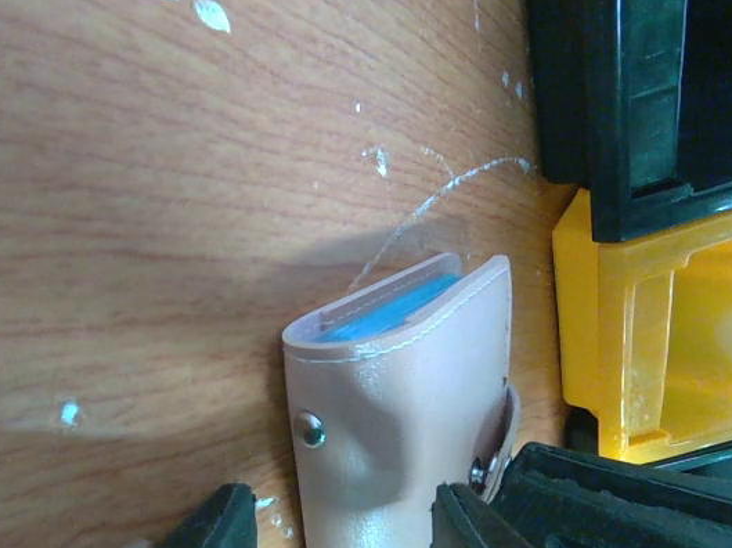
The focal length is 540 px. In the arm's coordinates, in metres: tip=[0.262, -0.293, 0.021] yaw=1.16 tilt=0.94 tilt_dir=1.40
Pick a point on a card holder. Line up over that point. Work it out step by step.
Card holder: at (397, 370)
Where the gripper would land: (303, 501)
Offset right in the image ≈ 0.009 m
Offset up in the image ≈ 0.026 m
Image right, in the arm's axes = (cos(yaw), sin(yaw)) = (cos(1.16), sin(1.16)) = (0.399, 0.917)
Image up, in the arm's axes = (-sin(yaw), cos(yaw)) = (-0.917, 0.399)
Move = offset right · image right + offset up · image up = 0.009 · (0.399, 0.917) + 0.026 · (-0.917, 0.399) = (-0.020, 0.019) m
Goal = tip + move = (0.262, -0.293) + (-0.020, 0.019) = (0.242, -0.274) m
Distance to move = √((-0.020)² + 0.019²) = 0.028 m
Lined up to begin with (within 0.02 m)? 0.028 ≥ 0.02, so no
